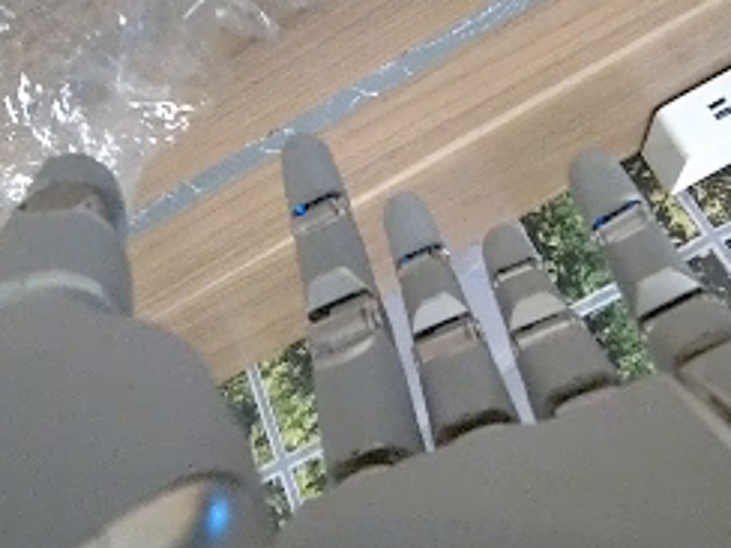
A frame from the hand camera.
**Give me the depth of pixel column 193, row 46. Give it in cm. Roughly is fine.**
26 cm, roughly.

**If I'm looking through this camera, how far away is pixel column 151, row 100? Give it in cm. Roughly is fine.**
It's roughly 27 cm from the lens.

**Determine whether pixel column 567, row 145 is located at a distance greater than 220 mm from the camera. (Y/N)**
Y

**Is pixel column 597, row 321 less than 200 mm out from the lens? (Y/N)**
N

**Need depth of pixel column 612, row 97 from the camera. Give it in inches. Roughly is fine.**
Maybe 18 in.

